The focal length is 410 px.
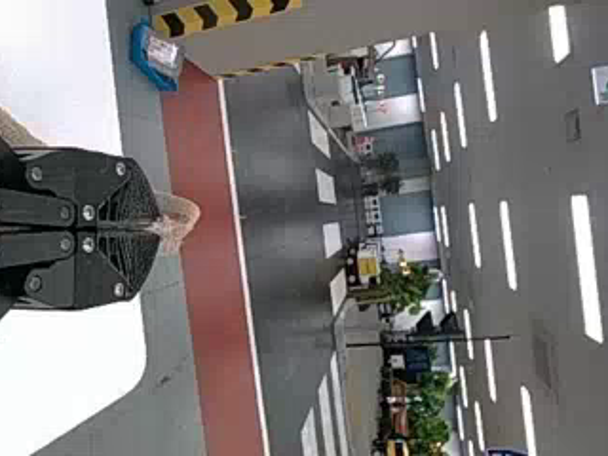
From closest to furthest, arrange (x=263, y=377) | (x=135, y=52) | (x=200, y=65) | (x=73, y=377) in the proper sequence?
(x=73, y=377) < (x=135, y=52) < (x=200, y=65) < (x=263, y=377)

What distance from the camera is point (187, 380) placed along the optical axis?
2.095 meters

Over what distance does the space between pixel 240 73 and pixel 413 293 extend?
6965 mm

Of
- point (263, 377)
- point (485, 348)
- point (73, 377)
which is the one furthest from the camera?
point (485, 348)

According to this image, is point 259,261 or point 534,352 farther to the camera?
point 534,352

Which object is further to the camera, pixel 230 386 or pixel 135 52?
pixel 230 386

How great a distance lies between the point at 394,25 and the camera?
7.882ft

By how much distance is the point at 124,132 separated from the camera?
1.837 meters

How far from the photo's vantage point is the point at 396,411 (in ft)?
37.045

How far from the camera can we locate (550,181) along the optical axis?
13.650 ft

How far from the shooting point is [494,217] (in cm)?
650.9

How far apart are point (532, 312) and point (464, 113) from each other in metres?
4.254

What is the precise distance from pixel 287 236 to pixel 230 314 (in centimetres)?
181.7

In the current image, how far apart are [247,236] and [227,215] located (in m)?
0.417

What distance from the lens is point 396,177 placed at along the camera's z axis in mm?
12236

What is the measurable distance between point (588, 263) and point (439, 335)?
3.002 meters

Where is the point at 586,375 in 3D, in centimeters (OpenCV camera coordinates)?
(261.0, 136.4, 382.2)

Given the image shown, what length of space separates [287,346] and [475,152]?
5.270 metres

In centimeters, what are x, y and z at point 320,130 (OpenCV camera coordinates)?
(29.2, -179.7, 757.9)

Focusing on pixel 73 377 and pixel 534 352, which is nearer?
pixel 73 377

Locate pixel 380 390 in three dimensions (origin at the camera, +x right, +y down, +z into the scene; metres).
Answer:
(2.231, 4.728, 12.012)

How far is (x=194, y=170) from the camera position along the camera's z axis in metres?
2.484

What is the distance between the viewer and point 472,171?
787.2 cm
